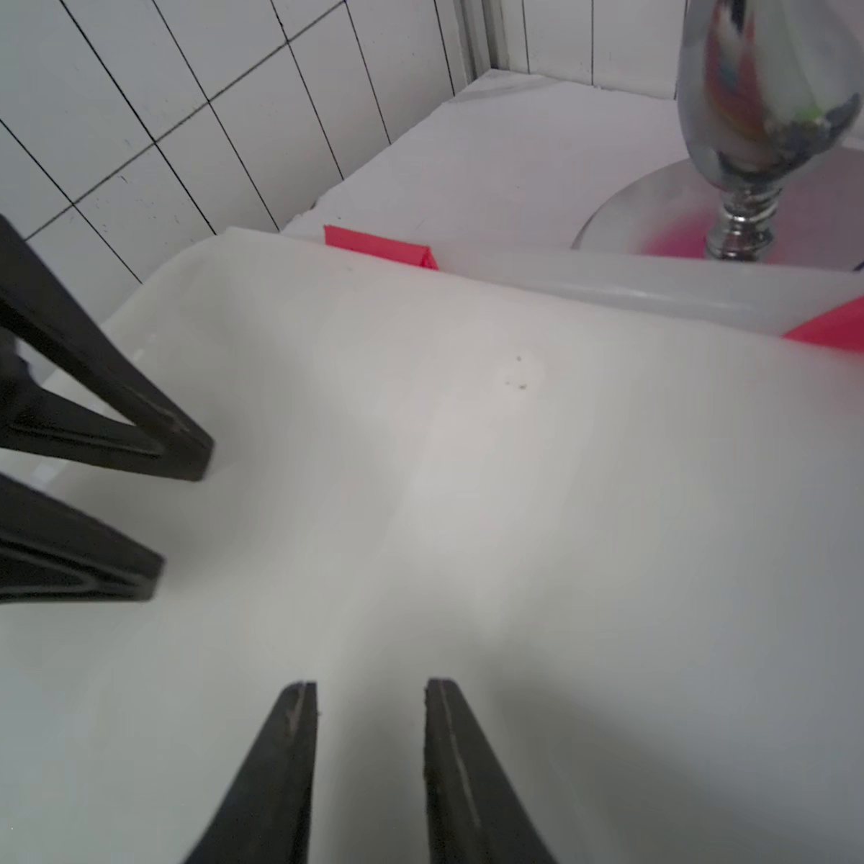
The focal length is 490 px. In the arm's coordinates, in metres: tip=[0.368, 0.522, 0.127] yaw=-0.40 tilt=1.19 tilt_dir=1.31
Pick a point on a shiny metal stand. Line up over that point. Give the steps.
Shiny metal stand: at (766, 98)
Going straight down, the gripper lands at: (405, 731)
Offset right in the image ≈ 0.141 m
Offset up in the image ≈ 0.167 m
Image right, in the arm's axes = (cos(yaw), sin(yaw)) = (cos(-0.40), sin(-0.40)) = (0.921, -0.389)
Image up, in the arm's axes = (-sin(yaw), cos(yaw)) = (0.389, 0.921)
Move = offset right × image right + offset up × image up = 0.141 × (0.921, -0.389) + 0.167 × (0.389, 0.921) = (0.195, 0.099) m
Target = tip + move = (0.368, 0.522) + (0.195, 0.099) = (0.563, 0.621) m
Distance to move = √(0.195² + 0.099²) = 0.219 m
Lined up before moving (within 0.02 m)? 0.219 ≥ 0.02, so no
